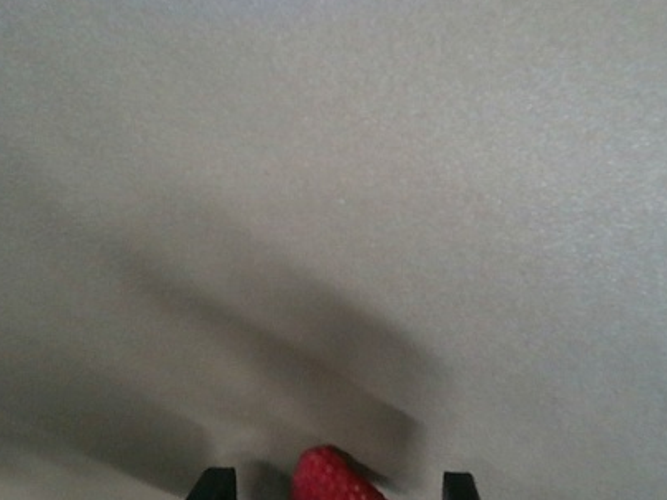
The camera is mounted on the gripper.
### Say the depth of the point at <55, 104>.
13.8 centimetres

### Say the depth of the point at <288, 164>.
14.2 centimetres

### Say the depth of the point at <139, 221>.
14.5 centimetres

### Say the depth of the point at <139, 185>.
14.3 centimetres

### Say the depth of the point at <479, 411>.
15.9 centimetres

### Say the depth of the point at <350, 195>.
14.4 centimetres

